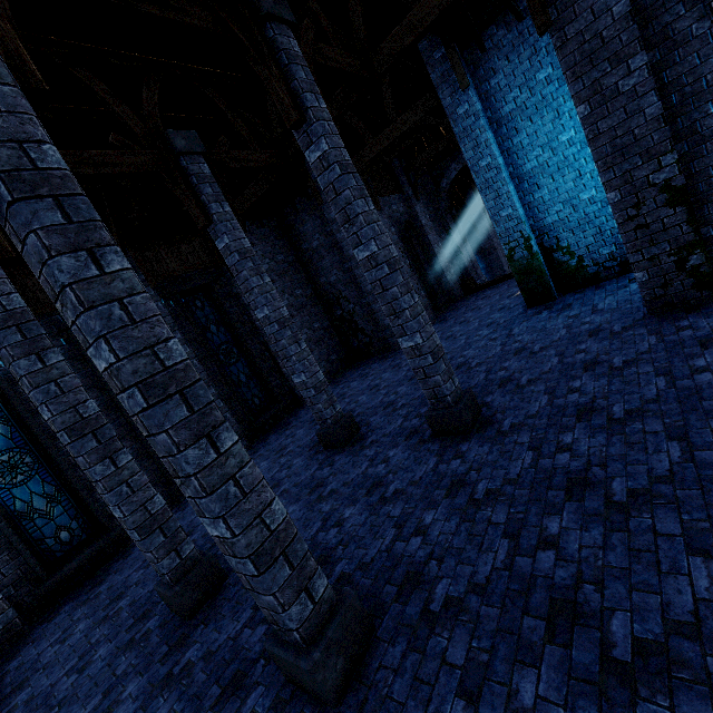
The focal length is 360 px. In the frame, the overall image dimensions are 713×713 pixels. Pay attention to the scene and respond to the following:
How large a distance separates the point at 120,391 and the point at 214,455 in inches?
34.0

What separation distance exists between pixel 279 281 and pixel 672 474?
13.0 metres

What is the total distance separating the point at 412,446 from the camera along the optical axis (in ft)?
21.5

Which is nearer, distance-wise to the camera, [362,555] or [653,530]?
[653,530]

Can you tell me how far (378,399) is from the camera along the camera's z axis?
9945mm

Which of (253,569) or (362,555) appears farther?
(362,555)

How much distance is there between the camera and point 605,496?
144 inches

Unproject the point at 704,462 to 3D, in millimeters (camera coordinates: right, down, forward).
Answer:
(3389, 1036, 3471)

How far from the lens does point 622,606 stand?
271cm

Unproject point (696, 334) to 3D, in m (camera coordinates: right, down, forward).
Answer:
(5.23, -0.33, 5.48)

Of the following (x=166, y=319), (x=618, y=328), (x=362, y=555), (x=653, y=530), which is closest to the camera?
(x=653, y=530)

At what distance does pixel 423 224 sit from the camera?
17.4 m

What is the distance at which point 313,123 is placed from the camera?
522 centimetres

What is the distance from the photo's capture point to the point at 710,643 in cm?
230

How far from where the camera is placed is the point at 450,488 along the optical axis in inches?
195

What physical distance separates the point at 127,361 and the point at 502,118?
1092 cm

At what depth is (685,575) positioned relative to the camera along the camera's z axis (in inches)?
106

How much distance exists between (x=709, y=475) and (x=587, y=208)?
27.2ft

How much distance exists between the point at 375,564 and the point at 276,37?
7.15 metres

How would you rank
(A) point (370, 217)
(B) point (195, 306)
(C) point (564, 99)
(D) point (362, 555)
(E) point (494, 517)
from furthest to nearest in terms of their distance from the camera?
(B) point (195, 306), (C) point (564, 99), (A) point (370, 217), (D) point (362, 555), (E) point (494, 517)

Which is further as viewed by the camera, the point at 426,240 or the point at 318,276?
the point at 426,240

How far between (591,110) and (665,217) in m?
2.21

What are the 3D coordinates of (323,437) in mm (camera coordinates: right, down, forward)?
(-757, 1860, 8211)
